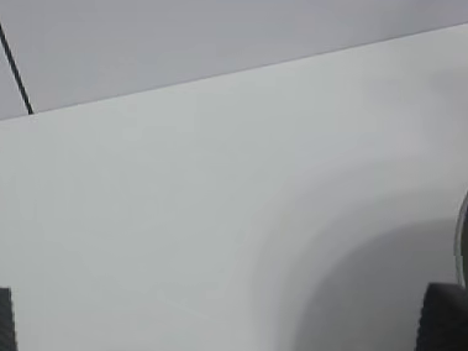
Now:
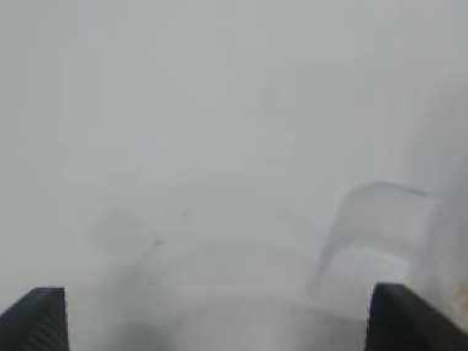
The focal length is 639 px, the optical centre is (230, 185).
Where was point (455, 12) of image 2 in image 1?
[283, 132]
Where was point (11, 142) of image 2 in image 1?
out of view
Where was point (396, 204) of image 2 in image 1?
[243, 318]
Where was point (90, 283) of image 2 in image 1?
out of view
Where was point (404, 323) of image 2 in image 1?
on the gripper
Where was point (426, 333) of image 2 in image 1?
on the gripper
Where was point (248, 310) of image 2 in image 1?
out of view
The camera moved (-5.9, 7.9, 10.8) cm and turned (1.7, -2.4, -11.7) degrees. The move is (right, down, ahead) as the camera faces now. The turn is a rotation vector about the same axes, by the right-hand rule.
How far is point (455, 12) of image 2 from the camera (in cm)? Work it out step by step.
Match in image 1: (283, 132)
Lens distortion: small
Without the rotation = (283, 132) rotated by (-1.7, 2.4, 11.7) degrees = (318, 165)
Shift in y = 165 - 12 = 153 px
Pixels from centre = 165 - 185 = -20 px
Depth = (focal length * move down - pixels from centre * move ahead) / shift = (639 * 7.9 - (-20) * 10.8) / 153 = (5048.1 - (-216)) / 153 = 5264.1 / 153 = 34.4 cm
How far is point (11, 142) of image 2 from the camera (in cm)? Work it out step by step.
Match in image 1: out of view, so can't triangulate
Depth ≈ 25.5 cm
